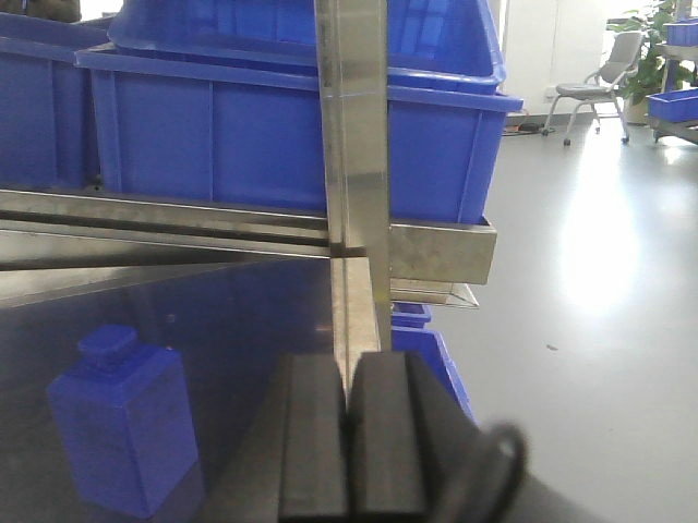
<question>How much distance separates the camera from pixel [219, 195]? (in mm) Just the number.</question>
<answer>610</answer>
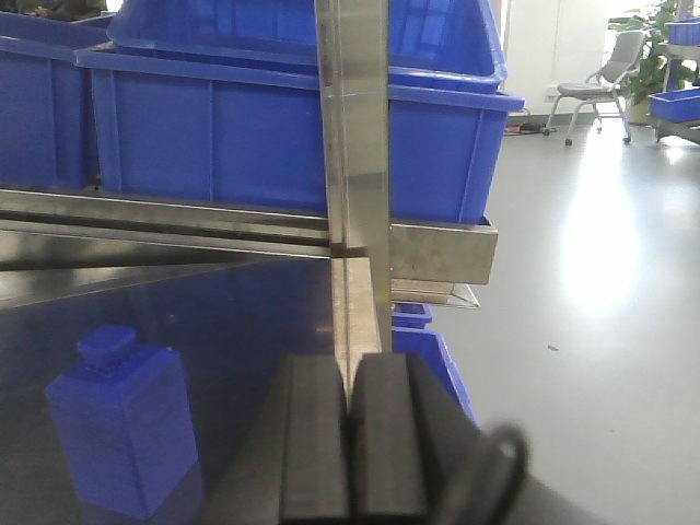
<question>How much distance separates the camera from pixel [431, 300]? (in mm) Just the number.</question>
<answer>653</answer>
